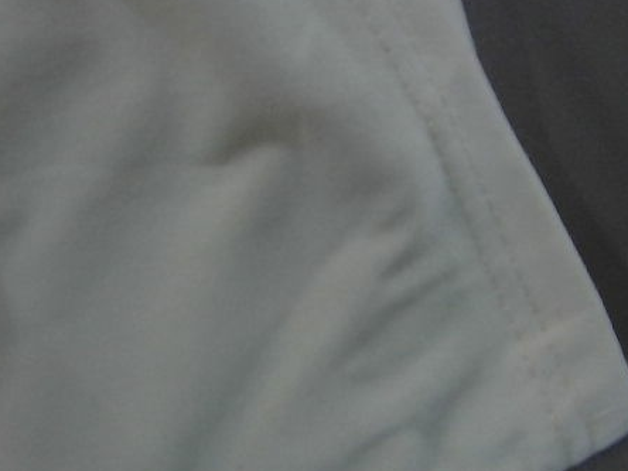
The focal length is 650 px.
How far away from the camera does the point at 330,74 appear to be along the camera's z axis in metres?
0.129

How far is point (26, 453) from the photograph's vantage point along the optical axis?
0.138 metres

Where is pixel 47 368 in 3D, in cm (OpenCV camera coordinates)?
(-5.5, 2.7, 13.7)

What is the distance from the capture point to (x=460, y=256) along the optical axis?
0.444 ft

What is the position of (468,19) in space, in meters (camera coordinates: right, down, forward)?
(0.033, -0.047, 0.138)

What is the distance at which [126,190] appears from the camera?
13.4 cm

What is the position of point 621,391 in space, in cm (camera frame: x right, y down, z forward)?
(6.5, 3.3, 14.0)

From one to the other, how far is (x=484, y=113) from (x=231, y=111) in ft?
0.171

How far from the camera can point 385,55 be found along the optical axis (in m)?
0.130

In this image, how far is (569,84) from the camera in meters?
0.139

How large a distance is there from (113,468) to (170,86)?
0.079 meters

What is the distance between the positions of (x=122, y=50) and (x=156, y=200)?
3.1 centimetres

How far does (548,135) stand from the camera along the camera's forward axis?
0.459 ft

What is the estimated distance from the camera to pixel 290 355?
13.7 cm

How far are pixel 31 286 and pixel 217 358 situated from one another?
0.134 feet

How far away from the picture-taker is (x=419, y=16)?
0.131 m

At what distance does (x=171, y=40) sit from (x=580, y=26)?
0.087 m

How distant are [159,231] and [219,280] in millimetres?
16
